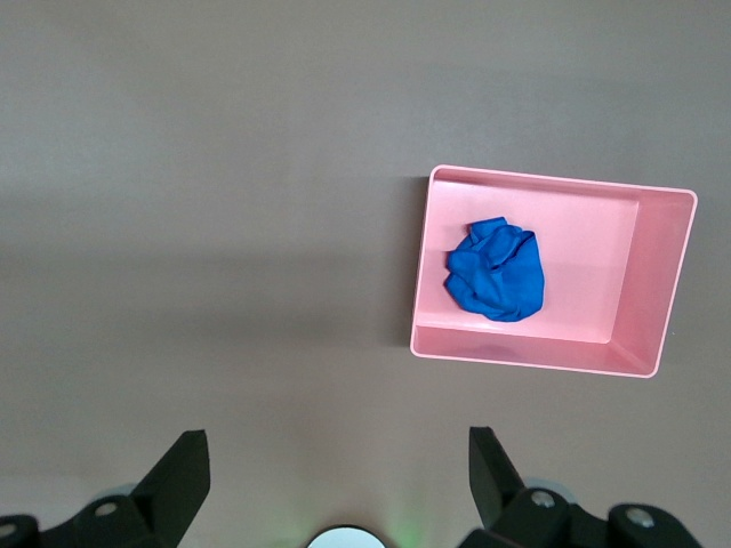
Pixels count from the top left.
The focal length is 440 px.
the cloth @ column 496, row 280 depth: 61.6 centimetres
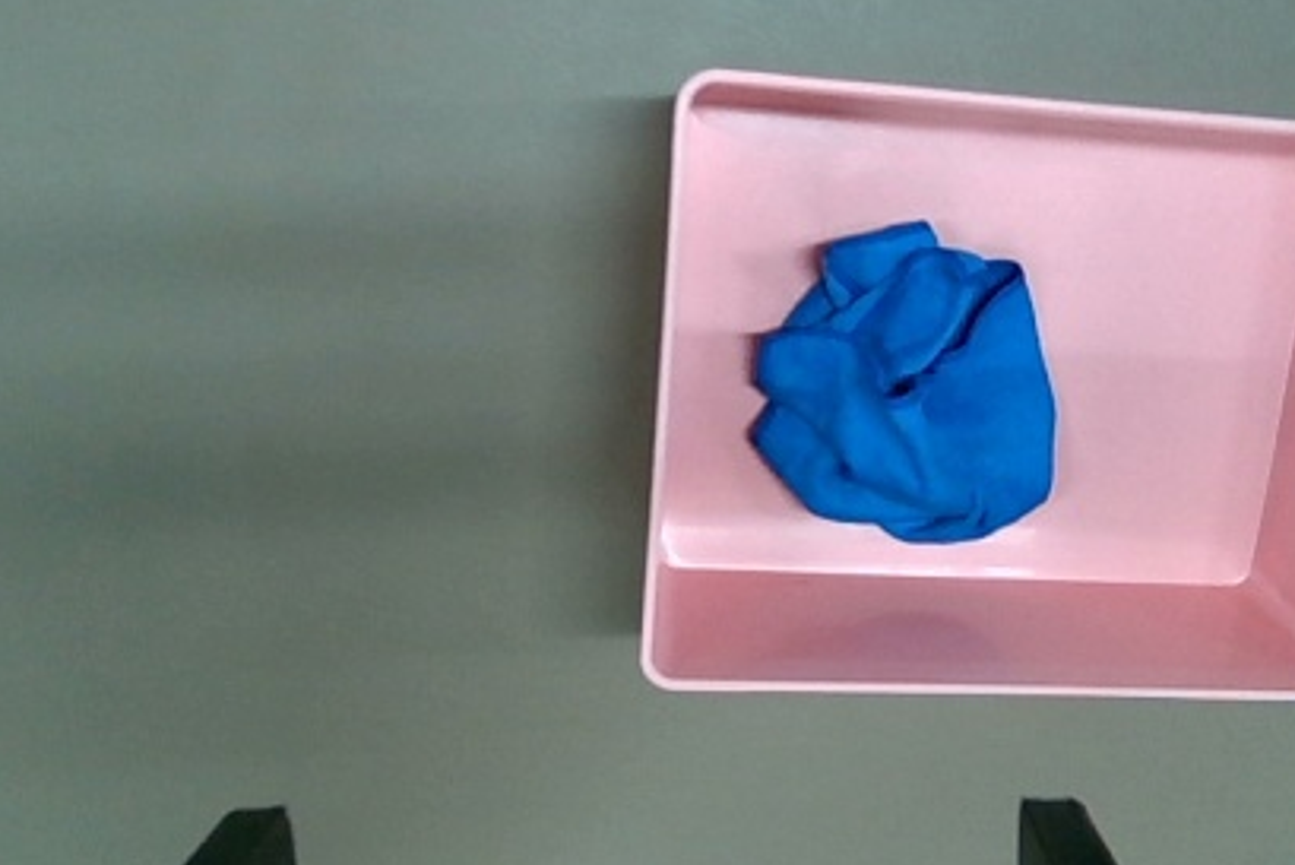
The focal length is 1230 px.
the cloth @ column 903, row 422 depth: 54.1 centimetres
